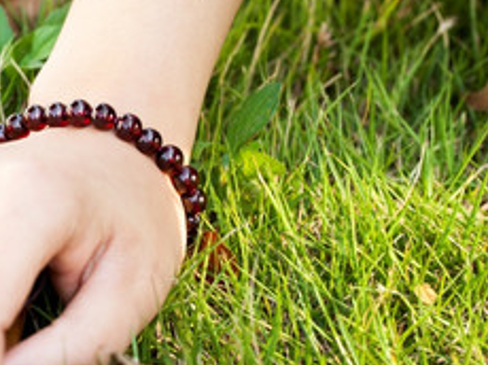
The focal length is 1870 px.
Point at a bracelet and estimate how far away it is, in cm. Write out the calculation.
Pixel: (124, 132)
Opposite edges: (15, 113), (204, 194)
Apparent span = √((204 − 15)² + (194 − 113)²) = 206 px
True span ≈ 6.4 cm
Depth = focal length × true span / apparent span = 1870 × 6.4 / 206 = 58.1 cm
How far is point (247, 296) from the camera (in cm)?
59.0
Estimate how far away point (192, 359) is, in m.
0.56
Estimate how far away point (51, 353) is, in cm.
53.2
